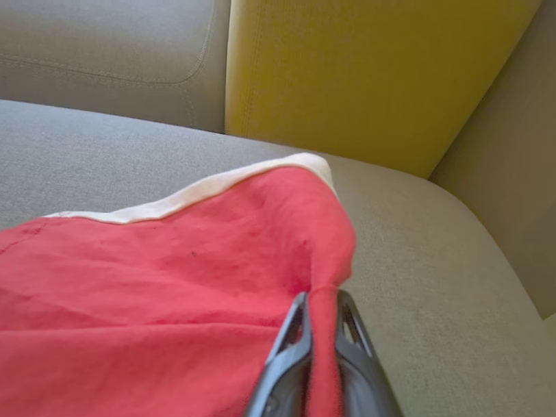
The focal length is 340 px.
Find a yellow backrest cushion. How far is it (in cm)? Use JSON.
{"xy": [361, 74], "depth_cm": 37.3}
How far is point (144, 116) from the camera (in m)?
0.45
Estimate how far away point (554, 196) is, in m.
0.33
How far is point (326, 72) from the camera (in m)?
0.37
